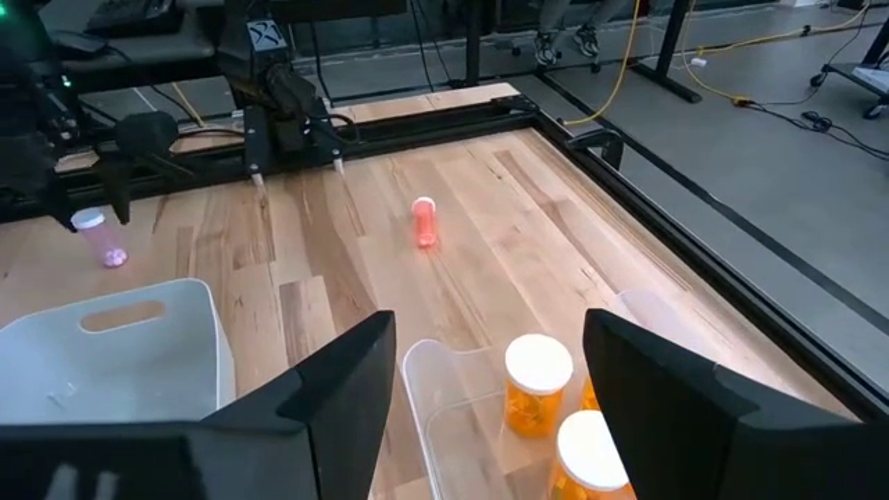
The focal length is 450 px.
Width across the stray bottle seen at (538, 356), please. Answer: 4 centimetres.
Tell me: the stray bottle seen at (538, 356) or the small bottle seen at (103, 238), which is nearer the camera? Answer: The stray bottle.
